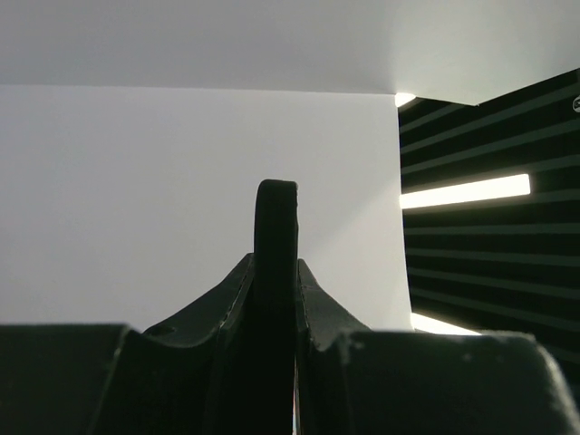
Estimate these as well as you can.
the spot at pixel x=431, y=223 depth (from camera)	2.510 meters
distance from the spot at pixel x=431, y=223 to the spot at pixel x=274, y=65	2.147 meters
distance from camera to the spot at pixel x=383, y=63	0.683 meters
